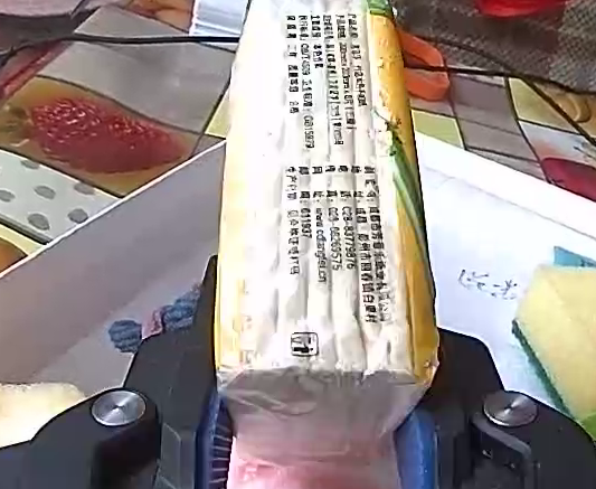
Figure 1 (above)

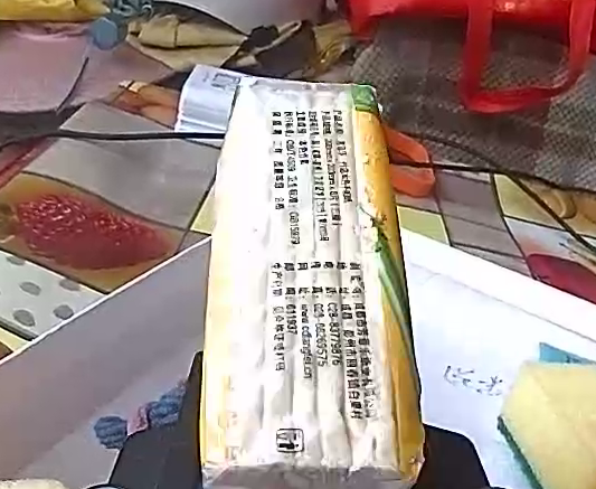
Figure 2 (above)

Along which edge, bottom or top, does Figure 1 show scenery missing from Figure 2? bottom
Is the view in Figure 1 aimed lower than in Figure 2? yes
